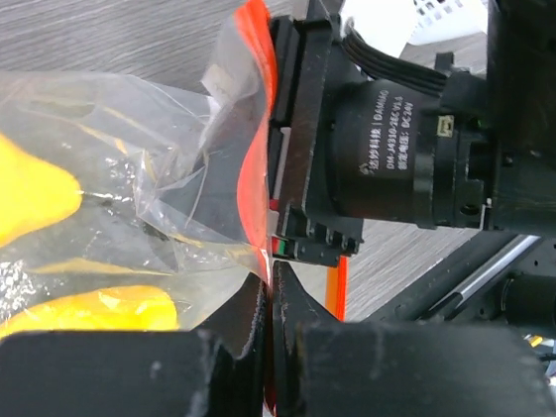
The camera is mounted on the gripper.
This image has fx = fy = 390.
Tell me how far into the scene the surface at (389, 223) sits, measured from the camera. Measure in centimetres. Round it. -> 37 cm
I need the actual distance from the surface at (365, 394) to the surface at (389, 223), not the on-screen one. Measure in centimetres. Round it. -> 35 cm
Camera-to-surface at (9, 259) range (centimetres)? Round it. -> 25 cm
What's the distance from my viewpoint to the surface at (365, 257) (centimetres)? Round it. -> 36 cm
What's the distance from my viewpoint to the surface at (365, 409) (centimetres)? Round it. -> 3 cm
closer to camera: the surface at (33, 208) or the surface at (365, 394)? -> The surface at (365, 394)
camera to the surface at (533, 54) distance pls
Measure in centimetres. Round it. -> 9 cm
